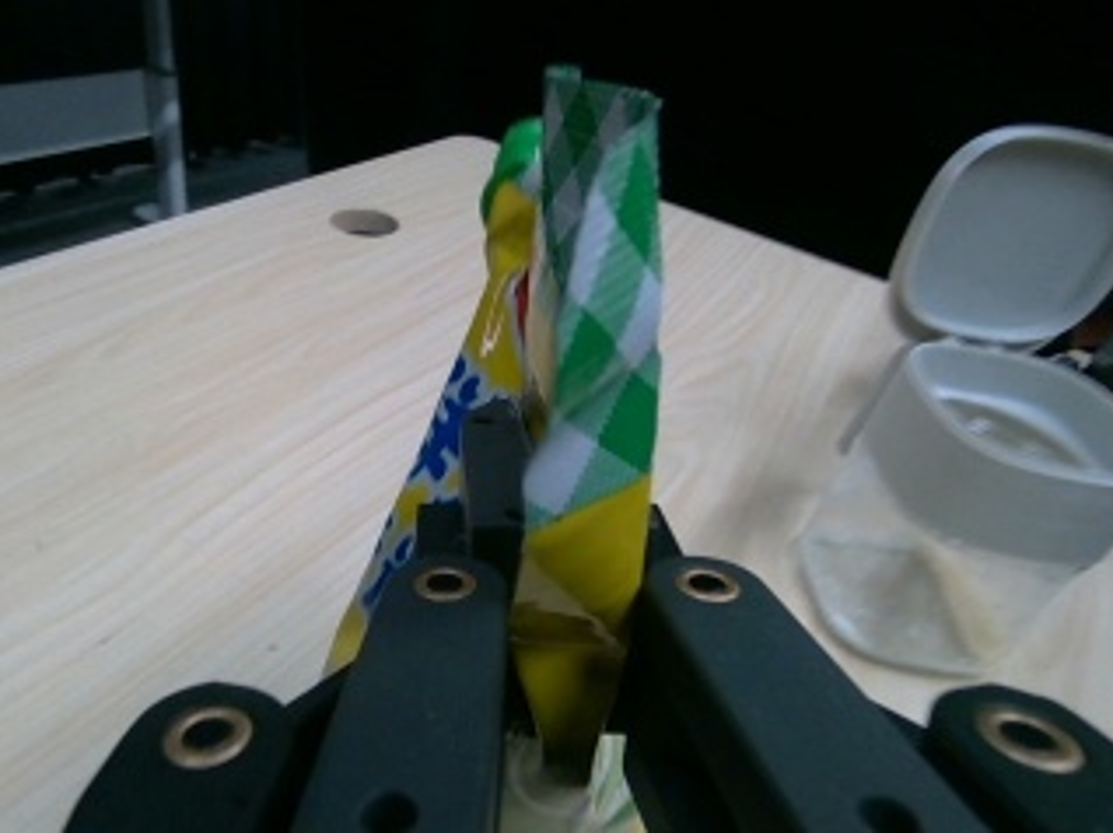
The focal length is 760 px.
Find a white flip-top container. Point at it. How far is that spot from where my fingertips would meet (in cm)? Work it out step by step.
Where the fingertips would meet: at (527, 464), depth ≈ 11.4 cm
White flip-top container: at (1006, 474), depth ≈ 23.2 cm
Ahead = object depth - fingertip depth = 23.2 - 11.4 = 11.8 cm
Right of the fingertips ≈ 15.8 cm
Down from the fingertips ≈ 1.1 cm
Straight-line distance = √(ahead² + right² + down²) = √(11.8² + 15.8² + 1.1²) = 19.8 cm
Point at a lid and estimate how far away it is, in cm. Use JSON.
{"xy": [1041, 204], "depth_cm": 27.0}
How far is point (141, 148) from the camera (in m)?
2.255
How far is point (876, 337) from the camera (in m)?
0.516
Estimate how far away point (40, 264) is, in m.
0.443
